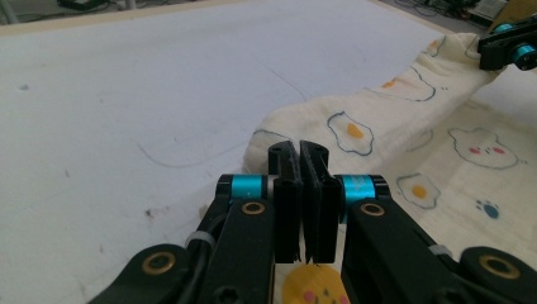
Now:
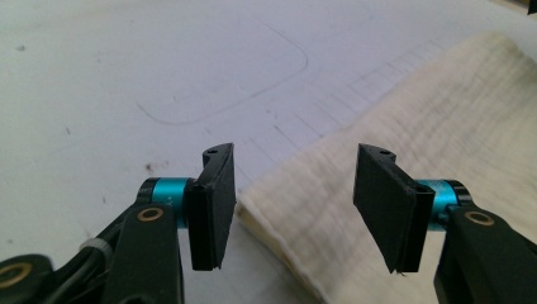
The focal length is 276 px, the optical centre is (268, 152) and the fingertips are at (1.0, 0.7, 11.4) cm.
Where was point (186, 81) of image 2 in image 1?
[187, 122]
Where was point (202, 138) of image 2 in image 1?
[202, 181]
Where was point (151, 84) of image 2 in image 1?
[152, 124]
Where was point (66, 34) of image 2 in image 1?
[70, 74]
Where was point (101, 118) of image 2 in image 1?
[102, 160]
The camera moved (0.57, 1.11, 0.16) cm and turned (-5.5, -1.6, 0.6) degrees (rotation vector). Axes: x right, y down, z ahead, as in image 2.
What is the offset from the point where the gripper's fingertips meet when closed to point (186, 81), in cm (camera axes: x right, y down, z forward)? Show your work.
In image 1: (187, 122)
Lens distortion: small
Without the rotation = (187, 122) rotated by (5.5, 1.6, -0.6) degrees = (194, 96)
Shift in y = 96 − 81 = 15 px
Pixels from centre = 96 − 152 = -56 px
Depth = (focal length × move down − pixels from centre × move ahead) ÷ shift = (276 × 1.11 − (-56) × 0.16) ÷ 15 = (306.36 − (-8.96)) ÷ 15 = 315.32 ÷ 15 = 21.0 cm
Right of the camera = (x − centre x) × depth ÷ focal length = (186 − 268) × 21.0 ÷ 276 = -6.2 cm
Down from the camera = (y − centre y) × depth ÷ focal length = (81 − 152) × 21.0 ÷ 276 = -5.4 cm
Offset = (right, down, depth) − fingertips = (-6.2, -5.4, 21.0) − (1.0, 0.7, 11.4) = (-7.2, -6.1, 9.6) cm
Between the fingers? no
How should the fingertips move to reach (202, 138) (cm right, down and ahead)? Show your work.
In image 1: (202, 181)
Lens distortion: small
Without the rotation = (202, 181) rotated by (5.5, 1.6, -0.6) degrees = (211, 155)
Shift in y = 155 − 138 = 17 px
Pixels from centre = 155 − 152 = 3 px
Depth = (focal length × move down − pixels from centre × move ahead) ÷ shift = (276 × 1.11 − 3 × 0.16) ÷ 17 = (306.36 − 0.48) ÷ 17 = 305.88 ÷ 17 = 18.0 cm
Right of the camera = (x − centre x) × depth ÷ focal length = (202 − 268) × 18.0 ÷ 276 = -4.3 cm
Down from the camera = (y − centre y) × depth ÷ focal length = (138 − 152) × 18.0 ÷ 276 = -0.9 cm
Offset = (right, down, depth) − fingertips = (-4.3, -0.9, 18.0) − (1.0, 0.7, 11.4) = (-5.3, -1.6, 6.6) cm
Between the fingers? no
